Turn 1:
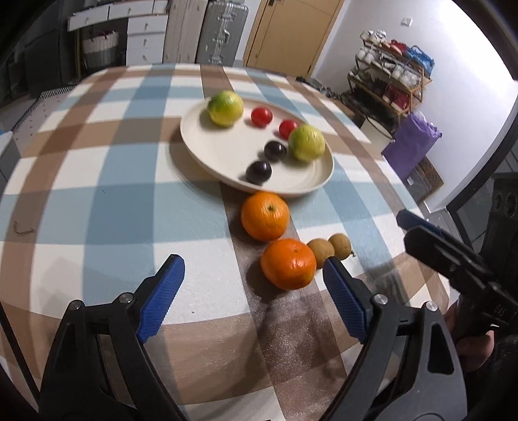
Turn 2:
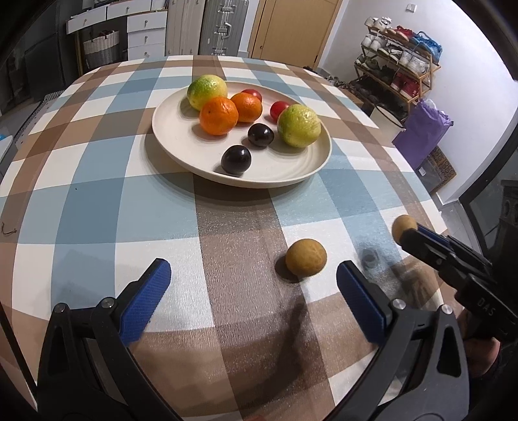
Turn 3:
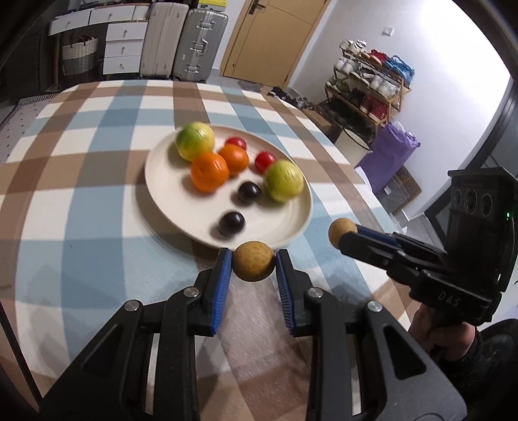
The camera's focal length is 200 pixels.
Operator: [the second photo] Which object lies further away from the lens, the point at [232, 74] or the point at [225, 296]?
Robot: The point at [232, 74] sits farther back.
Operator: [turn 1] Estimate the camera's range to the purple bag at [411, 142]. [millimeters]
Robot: The purple bag at [411, 142] sits about 985 mm away.
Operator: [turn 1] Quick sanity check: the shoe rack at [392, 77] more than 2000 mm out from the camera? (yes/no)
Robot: no
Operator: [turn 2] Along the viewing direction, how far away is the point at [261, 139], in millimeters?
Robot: Roughly 193 mm.
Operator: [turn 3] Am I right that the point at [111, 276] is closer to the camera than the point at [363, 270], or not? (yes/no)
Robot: yes
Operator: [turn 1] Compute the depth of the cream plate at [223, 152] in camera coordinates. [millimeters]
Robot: It's roughly 226 mm from the lens.
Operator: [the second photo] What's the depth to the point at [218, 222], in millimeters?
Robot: I'd say 150 mm.
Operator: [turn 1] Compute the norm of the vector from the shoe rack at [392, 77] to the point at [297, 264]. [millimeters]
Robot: Best guess: 1631 mm.
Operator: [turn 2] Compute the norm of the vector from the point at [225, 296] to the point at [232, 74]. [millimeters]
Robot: Somewhere around 389 mm.
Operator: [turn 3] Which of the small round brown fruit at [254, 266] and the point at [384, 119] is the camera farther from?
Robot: The point at [384, 119] is farther.
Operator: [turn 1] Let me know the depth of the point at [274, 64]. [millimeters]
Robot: The point at [274, 64] sits about 2019 mm away.
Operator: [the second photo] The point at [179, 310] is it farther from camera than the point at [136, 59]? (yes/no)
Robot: no
